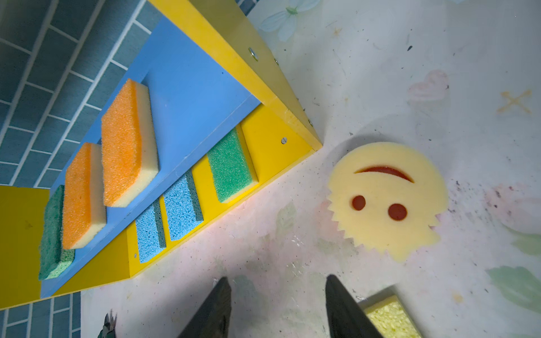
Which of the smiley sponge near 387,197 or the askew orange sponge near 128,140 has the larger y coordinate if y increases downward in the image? the smiley sponge
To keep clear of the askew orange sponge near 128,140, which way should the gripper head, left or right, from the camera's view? right
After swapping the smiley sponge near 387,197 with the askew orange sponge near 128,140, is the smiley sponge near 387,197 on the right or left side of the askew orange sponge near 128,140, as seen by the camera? left
